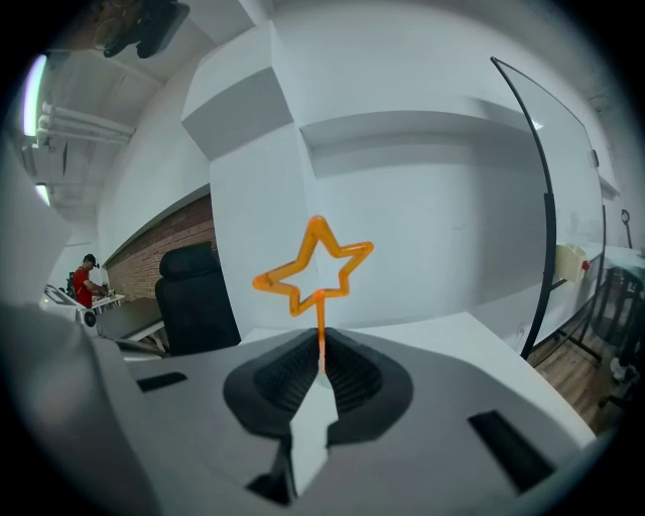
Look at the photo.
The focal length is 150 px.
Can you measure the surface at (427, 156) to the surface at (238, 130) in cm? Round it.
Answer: 75 cm
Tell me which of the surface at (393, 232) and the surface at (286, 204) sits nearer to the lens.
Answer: the surface at (286, 204)
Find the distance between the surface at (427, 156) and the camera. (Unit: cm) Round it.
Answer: 50 cm
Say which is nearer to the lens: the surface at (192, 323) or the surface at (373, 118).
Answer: the surface at (373, 118)
